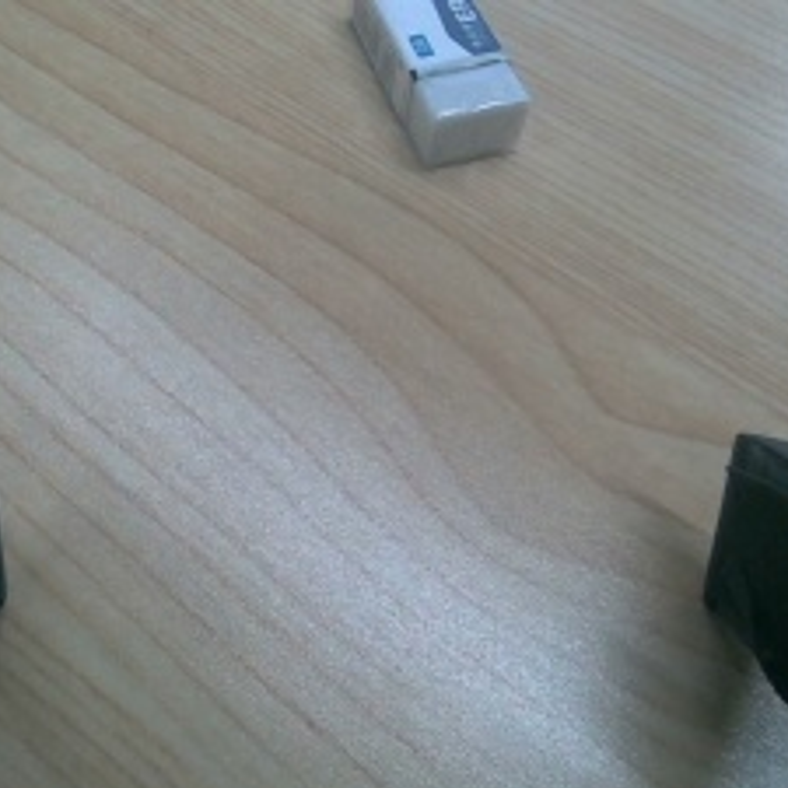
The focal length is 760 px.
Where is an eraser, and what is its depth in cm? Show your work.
Location: (446, 71)
Endpoints: (390, 99), (497, 40)
Size in the image = √((497 − 390)² + (99 − 40)²) = 122 px
Actual size ≈ 2.0 cm
Distance = focal length × actual size ÷ size in the image = 760 × 2.0 ÷ 122 = 12.5 cm
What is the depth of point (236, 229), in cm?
12.6
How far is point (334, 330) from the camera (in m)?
0.12
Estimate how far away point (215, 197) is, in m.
0.13
